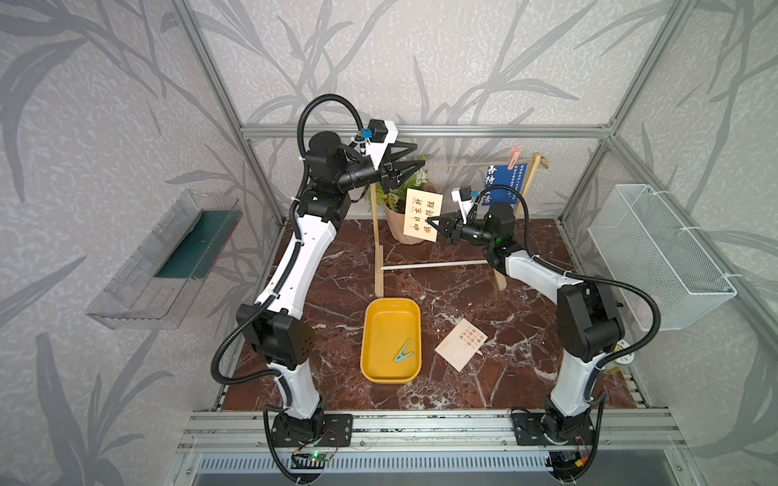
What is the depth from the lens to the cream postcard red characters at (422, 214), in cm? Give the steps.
True span ≈ 14.2 cm
Edges: (417, 238), (426, 190)
Apparent span = √((426 − 417)² + (238 − 190)²) = 49 px
Focal length ≈ 300 px
Depth = focal length × true span / apparent span = 300 × 14.2 / 49 = 86.9 cm
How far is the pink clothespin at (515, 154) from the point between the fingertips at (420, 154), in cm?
24.2
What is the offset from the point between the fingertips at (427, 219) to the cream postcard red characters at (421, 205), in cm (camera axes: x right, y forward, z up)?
-1.7, -0.9, 3.6
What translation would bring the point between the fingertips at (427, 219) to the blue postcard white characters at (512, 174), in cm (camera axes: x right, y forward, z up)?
21.9, -4.9, 11.3
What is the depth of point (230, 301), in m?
0.941
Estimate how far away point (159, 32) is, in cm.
67.8
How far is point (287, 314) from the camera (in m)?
0.463
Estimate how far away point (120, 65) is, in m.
0.588
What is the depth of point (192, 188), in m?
0.787
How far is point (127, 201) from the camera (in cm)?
60.1
